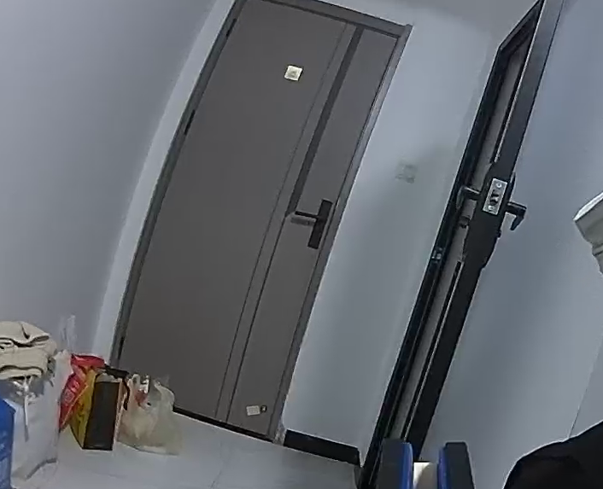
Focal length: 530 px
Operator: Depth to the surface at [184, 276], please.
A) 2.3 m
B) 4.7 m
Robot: A)
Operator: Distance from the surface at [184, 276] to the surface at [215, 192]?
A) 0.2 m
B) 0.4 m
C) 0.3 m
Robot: B)
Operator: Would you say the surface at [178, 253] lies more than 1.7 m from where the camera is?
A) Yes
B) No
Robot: A)
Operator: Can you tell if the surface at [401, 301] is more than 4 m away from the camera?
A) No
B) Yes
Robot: A)
